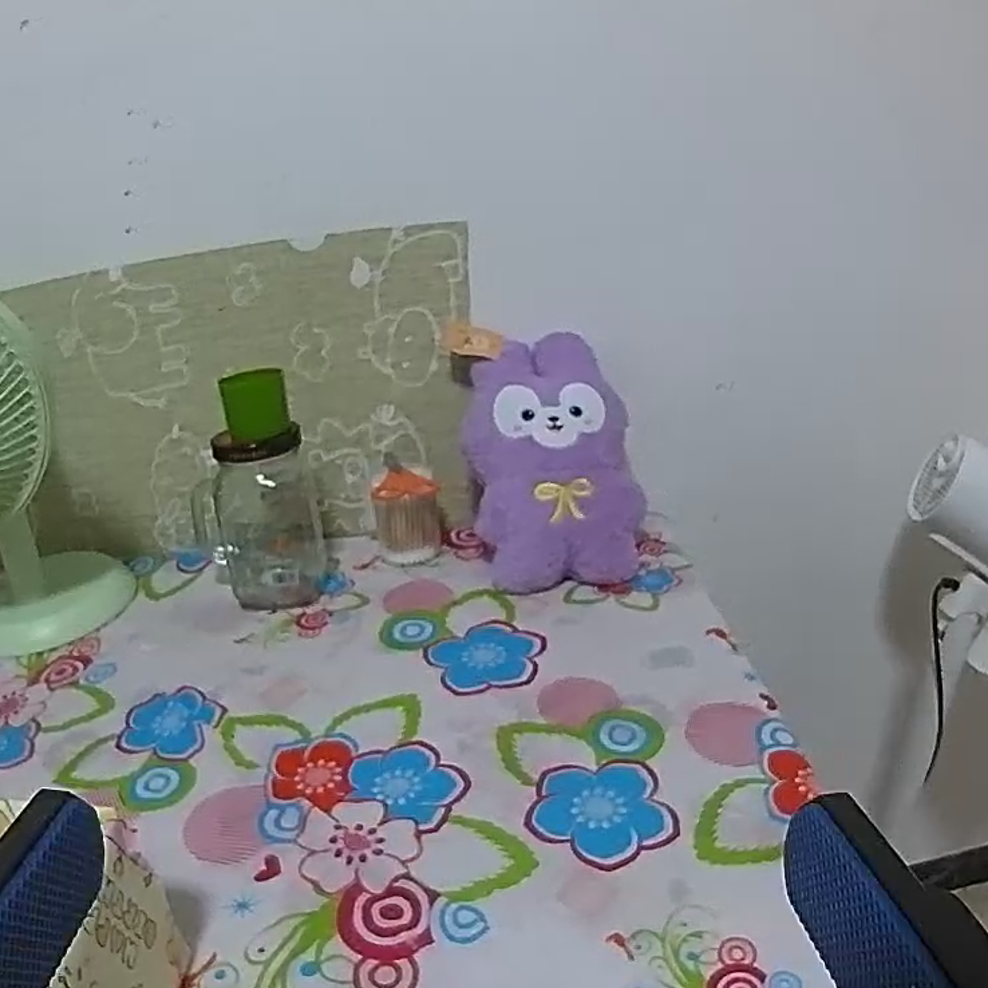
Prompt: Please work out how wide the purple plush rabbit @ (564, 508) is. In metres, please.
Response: 0.121

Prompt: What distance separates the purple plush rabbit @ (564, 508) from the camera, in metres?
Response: 0.639

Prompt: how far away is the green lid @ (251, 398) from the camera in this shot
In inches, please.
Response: 24.1

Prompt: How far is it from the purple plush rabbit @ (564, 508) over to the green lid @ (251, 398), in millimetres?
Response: 257

